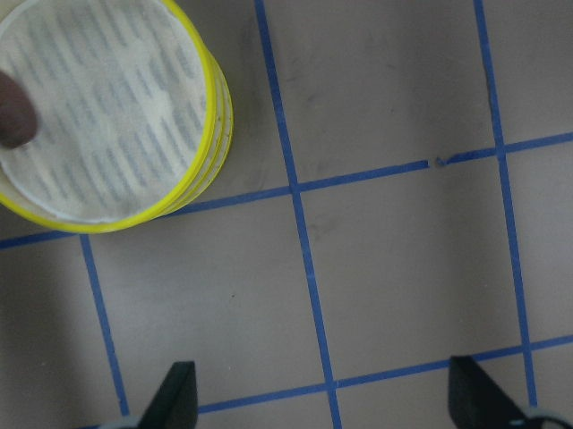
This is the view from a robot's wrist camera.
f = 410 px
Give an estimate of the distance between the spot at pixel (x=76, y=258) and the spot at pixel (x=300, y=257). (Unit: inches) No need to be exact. 10
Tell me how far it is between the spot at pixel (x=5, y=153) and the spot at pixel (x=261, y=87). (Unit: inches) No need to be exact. 10
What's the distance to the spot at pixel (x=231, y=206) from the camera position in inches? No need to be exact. 18
